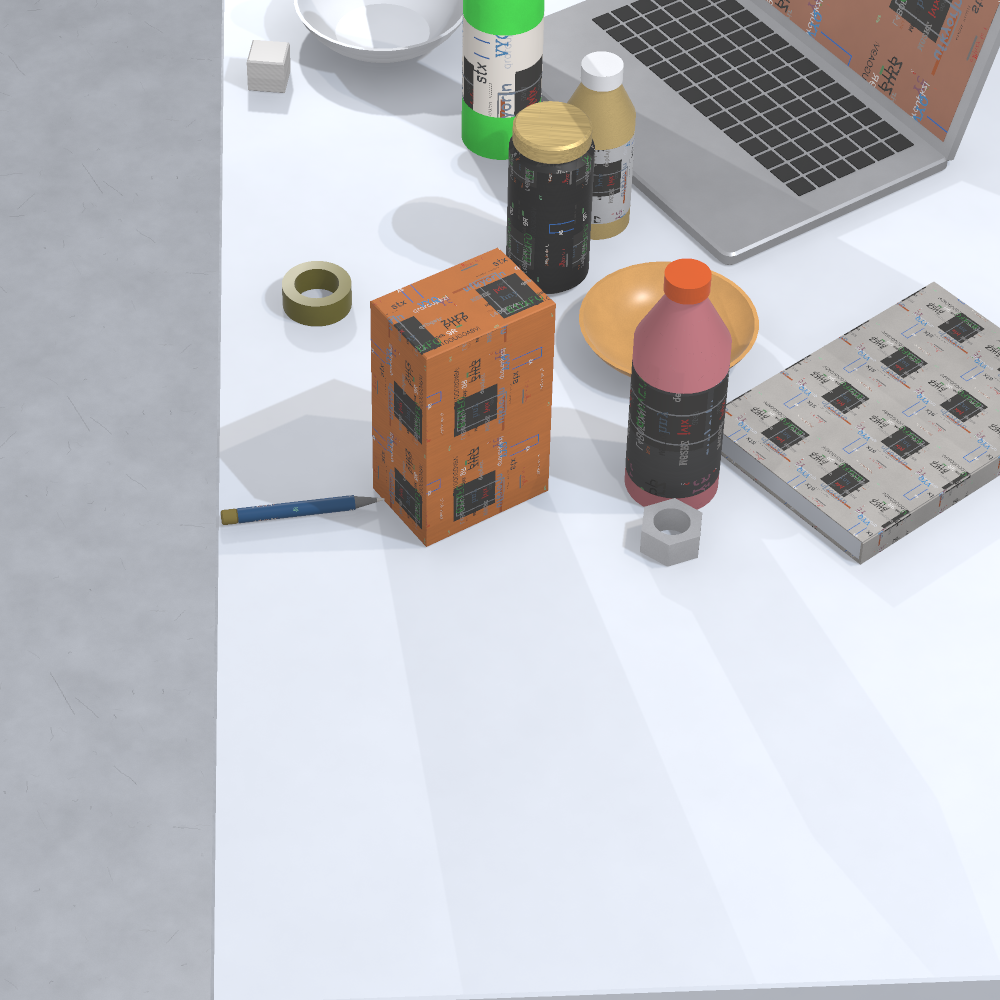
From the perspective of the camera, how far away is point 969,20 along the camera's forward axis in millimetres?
2262

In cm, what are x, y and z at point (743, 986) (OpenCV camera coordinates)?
(14.1, 28.2, 177.3)

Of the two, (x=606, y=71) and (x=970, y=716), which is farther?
(x=606, y=71)

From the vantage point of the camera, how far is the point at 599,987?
5.805ft

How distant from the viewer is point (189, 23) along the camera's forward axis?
3634mm

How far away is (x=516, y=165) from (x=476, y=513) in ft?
0.863

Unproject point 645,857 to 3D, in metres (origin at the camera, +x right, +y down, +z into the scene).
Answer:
(0.087, 0.215, 1.838)

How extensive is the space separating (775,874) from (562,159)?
1.811ft

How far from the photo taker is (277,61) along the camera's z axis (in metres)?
2.345

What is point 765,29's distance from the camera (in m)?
2.412

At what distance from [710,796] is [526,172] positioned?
0.492 metres

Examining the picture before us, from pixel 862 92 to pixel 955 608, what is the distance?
1.752 feet

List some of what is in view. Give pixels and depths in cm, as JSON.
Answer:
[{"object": "book", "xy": [878, 423], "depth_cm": 208.1}, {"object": "laptop", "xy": [781, 102], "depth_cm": 234.6}]

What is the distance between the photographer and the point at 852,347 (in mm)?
2136

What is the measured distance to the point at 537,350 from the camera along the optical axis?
1.959 m

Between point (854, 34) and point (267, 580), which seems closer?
point (267, 580)

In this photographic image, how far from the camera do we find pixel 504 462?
201.1cm

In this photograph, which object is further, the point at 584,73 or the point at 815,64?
the point at 815,64
